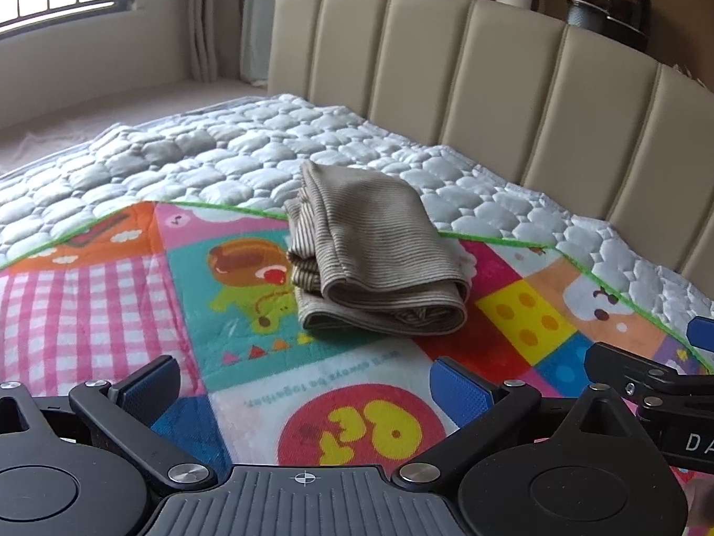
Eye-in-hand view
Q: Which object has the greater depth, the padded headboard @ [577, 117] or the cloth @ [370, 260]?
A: the padded headboard
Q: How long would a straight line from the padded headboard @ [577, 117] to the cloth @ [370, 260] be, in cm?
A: 51.8 centimetres
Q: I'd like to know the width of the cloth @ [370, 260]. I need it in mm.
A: 160 millimetres
